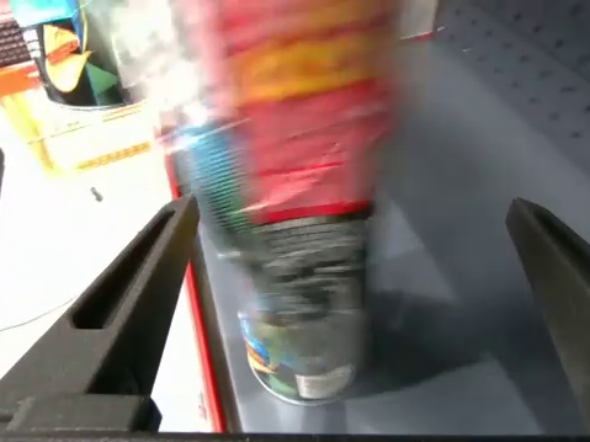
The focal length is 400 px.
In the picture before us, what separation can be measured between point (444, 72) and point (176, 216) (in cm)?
36.4

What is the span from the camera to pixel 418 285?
0.818 ft

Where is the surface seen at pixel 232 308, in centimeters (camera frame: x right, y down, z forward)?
(-3.7, 5.2, 24.5)

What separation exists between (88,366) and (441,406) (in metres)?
0.19

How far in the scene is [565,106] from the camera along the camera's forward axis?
0.30 meters

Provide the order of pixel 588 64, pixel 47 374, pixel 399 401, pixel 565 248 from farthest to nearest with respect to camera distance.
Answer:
pixel 588 64, pixel 399 401, pixel 565 248, pixel 47 374

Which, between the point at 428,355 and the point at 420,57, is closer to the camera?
the point at 428,355

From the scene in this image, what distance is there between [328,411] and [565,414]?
12.4cm

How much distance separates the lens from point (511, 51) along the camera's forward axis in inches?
13.22

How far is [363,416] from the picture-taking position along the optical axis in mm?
205

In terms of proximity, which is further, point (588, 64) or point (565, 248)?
point (588, 64)

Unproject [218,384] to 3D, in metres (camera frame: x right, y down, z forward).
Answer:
(-0.040, 0.087, 0.218)

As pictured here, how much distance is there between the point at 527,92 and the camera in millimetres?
330

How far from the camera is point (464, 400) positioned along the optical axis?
8.10 inches

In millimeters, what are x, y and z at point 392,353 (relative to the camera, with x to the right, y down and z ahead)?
(55, 75, 224)

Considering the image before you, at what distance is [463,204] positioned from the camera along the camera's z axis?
0.941 ft

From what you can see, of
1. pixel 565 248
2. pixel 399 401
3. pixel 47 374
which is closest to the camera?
pixel 47 374

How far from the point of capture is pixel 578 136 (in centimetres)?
29.4

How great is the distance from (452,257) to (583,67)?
17.5 cm

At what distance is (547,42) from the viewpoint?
0.987ft

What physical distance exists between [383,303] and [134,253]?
0.581 ft

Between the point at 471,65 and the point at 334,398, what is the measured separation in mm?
343
